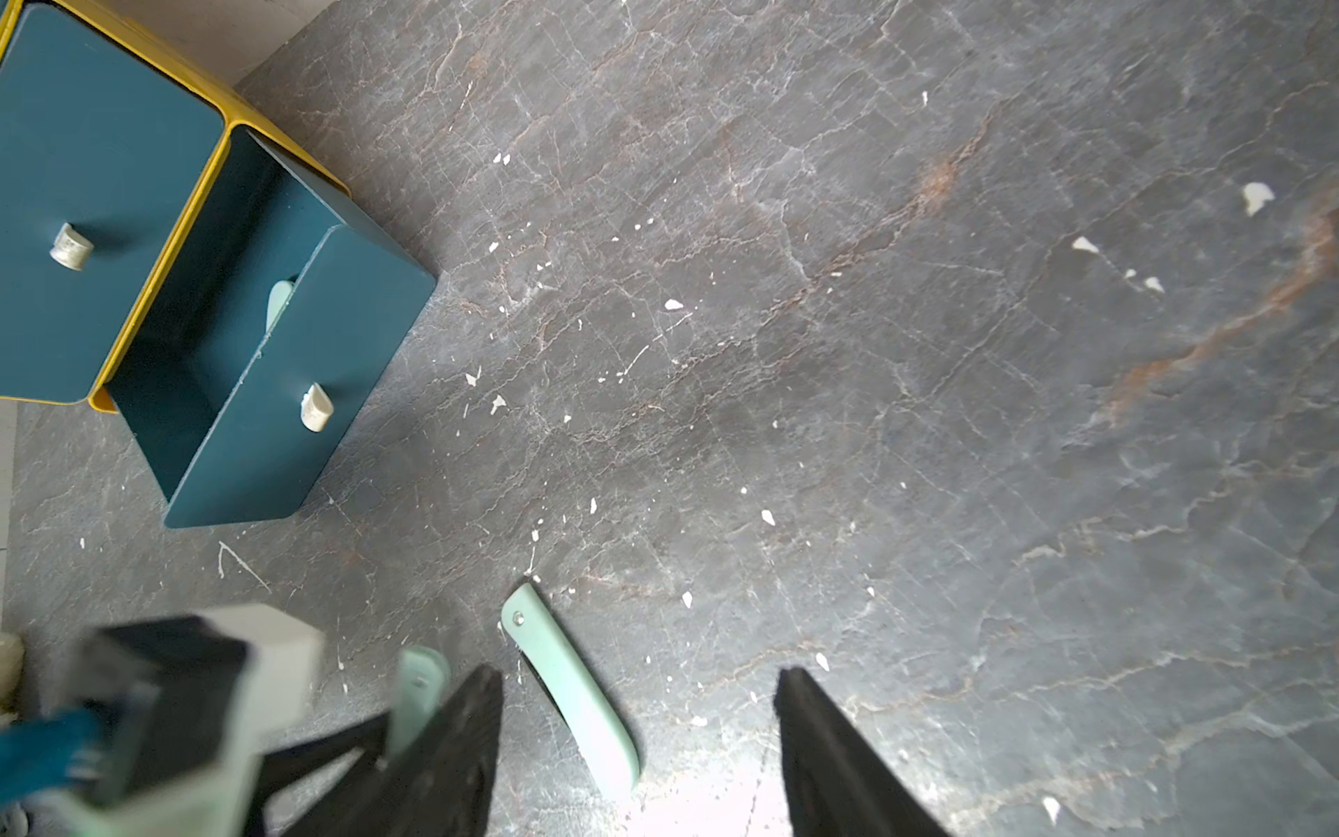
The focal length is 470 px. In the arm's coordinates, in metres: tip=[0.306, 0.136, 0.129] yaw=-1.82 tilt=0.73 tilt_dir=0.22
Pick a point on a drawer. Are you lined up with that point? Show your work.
Drawer: pixel (211, 381)
Going straight down, the gripper lands at: (747, 593)
Error right in the image ≈ -0.390 m
Error up in the image ≈ 0.117 m
Image right, in the arm's axes = (cos(yaw), sin(yaw)) = (cos(-1.82), sin(-1.82)) = (-0.247, -0.969)
Image up, in the arm's axes = (-sin(yaw), cos(yaw)) = (0.969, -0.247)
Move = error right × image right + error up × image up = -0.390 × (-0.247, -0.969) + 0.117 × (0.969, -0.247) = (0.210, 0.349) m
Target = tip + move = (0.306, 0.136) + (0.210, 0.349) = (0.516, 0.485) m
Distance to move = √(0.210² + 0.349²) = 0.407 m
Lined up (within 0.02 m)? 0.407 ≥ 0.02, so no
